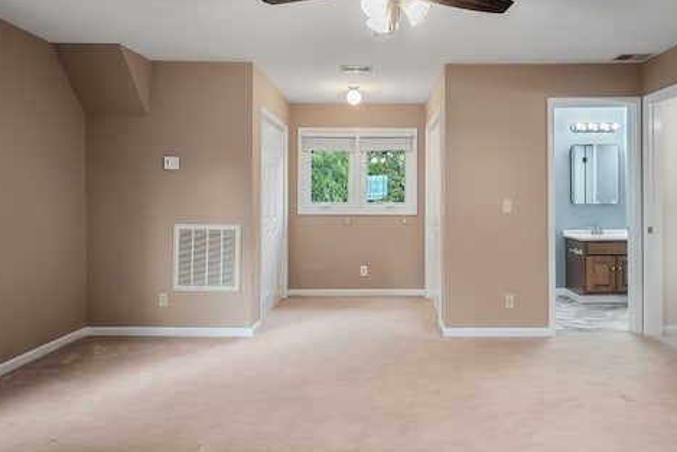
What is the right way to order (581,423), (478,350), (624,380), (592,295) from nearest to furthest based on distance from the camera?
(581,423) < (624,380) < (478,350) < (592,295)

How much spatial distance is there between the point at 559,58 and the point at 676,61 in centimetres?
88

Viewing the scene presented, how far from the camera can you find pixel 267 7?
10.4ft

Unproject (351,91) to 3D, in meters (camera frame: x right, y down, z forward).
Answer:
(0.14, -1.38, 5.16)

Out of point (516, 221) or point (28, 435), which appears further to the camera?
point (516, 221)

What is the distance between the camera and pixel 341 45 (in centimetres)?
388

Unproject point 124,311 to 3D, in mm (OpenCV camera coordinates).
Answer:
(-1876, 745, 4751)

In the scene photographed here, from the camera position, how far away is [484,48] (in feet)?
12.7

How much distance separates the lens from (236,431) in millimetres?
2767

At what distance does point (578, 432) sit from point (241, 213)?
10.3 ft

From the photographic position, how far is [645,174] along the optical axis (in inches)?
168

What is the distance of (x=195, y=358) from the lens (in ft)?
13.2

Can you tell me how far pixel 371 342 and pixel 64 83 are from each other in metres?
3.32

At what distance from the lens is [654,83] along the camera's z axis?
13.3ft

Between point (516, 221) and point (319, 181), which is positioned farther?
point (319, 181)

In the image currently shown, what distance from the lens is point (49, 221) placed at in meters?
4.23

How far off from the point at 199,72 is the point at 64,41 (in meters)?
1.02

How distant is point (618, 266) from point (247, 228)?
163 inches

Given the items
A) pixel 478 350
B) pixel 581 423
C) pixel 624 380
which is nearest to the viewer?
pixel 581 423

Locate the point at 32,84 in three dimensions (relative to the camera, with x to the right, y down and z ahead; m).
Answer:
(-2.27, -1.06, 3.97)

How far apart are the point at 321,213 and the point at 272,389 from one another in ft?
10.9

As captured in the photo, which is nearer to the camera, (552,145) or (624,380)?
(624,380)

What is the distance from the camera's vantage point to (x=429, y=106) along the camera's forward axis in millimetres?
5722
